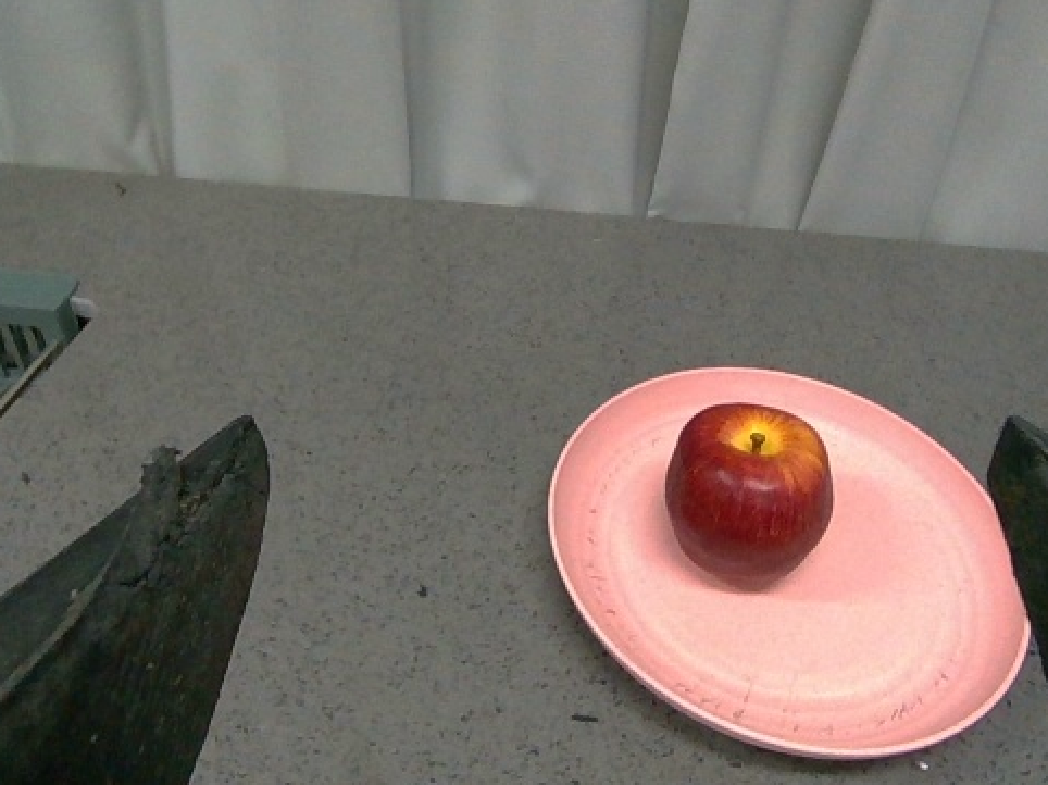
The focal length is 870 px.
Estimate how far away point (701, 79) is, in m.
0.65
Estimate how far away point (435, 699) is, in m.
0.37
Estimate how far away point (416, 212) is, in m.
0.72
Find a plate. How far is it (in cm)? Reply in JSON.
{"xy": [912, 625], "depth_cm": 40.1}
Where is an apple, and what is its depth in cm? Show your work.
Location: (749, 490)
Edges: (750, 403), (750, 583)
Size in pixels = 583 - 403 = 180 px
Physical size ≈ 8.3 cm
Depth = focal length · physical size / size in pixels = 870 · 8.3 / 180 = 40.1 cm
